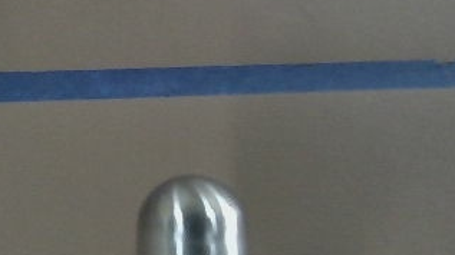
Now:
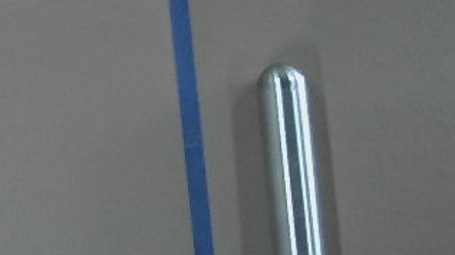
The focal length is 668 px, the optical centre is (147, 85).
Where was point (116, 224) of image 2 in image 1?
out of view
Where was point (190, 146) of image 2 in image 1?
out of view
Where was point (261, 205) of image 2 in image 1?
out of view
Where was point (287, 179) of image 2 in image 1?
out of view
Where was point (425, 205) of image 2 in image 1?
out of view
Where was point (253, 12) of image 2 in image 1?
out of view
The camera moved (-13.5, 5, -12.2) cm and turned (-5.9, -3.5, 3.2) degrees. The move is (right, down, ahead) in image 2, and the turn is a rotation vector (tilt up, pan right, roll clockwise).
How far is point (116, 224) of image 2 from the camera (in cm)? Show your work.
Same point in image 1: out of view, so can't triangulate
Estimated depth ≈ 33.2 cm
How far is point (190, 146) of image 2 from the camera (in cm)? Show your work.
Same point in image 1: out of view, so can't triangulate
Estimated depth ≈ 33.3 cm
